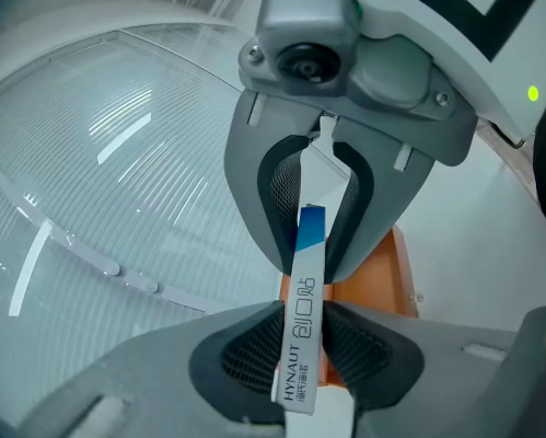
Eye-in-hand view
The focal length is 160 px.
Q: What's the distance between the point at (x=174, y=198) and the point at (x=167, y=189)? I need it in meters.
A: I'd say 0.037 meters.
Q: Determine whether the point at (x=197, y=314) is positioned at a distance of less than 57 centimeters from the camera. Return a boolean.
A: True
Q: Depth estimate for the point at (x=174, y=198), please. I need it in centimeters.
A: Roughly 47.9 centimeters from the viewpoint.
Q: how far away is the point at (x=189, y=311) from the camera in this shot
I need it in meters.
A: Estimated at 0.368 meters.
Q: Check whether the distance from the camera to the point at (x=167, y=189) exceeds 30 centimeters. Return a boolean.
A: True
